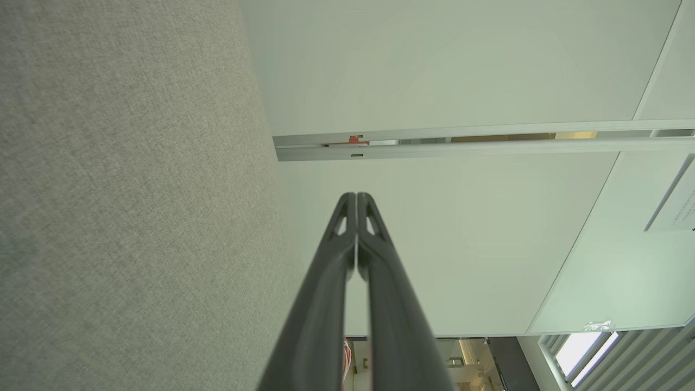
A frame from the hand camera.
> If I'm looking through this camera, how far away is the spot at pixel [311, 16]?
About 0.587 metres.
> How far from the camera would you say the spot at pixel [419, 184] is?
About 0.796 metres.
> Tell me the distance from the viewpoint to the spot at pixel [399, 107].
About 0.681 metres.
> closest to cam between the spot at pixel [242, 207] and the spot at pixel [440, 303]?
The spot at pixel [242, 207].
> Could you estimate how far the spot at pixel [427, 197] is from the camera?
About 0.821 metres.
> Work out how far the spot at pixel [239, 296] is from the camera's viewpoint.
About 0.285 metres.
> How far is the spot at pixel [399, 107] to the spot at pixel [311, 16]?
About 0.295 metres.
